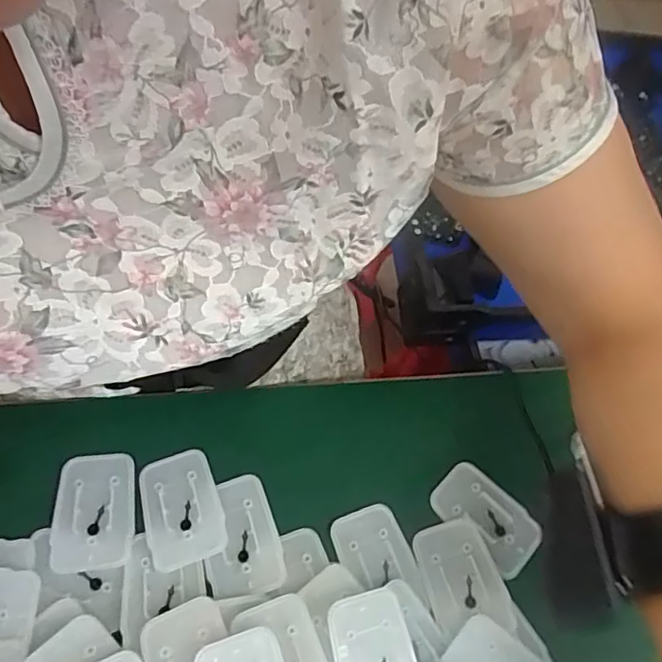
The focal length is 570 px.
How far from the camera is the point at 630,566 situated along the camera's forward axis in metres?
0.27

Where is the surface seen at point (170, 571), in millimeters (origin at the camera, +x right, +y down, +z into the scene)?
(-93, 139, 328)

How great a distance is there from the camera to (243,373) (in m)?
0.39

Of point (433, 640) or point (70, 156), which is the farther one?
point (433, 640)

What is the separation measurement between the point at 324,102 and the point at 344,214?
50 millimetres

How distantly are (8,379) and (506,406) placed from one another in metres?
0.31

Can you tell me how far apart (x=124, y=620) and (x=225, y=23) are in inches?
11.78

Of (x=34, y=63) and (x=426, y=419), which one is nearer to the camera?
(x=34, y=63)

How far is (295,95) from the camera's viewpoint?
206 mm

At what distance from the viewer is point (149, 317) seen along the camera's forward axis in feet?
0.84

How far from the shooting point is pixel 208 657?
0.29 metres

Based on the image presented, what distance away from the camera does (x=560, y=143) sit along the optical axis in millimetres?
236

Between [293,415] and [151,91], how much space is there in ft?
1.04

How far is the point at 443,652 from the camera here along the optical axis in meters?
0.32

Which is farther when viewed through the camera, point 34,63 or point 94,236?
point 94,236

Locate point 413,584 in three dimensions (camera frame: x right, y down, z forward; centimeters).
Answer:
(5.0, 15.4, 34.5)

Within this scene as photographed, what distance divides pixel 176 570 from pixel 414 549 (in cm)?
14.5

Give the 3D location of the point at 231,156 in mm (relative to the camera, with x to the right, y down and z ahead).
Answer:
(-38, -67, 219)

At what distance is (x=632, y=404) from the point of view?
0.27 m

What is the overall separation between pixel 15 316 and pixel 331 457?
279mm

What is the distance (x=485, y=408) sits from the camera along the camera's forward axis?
0.41 meters

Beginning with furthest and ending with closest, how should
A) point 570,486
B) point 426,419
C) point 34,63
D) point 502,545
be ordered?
point 426,419, point 502,545, point 570,486, point 34,63

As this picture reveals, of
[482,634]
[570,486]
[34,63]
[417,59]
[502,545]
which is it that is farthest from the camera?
[502,545]
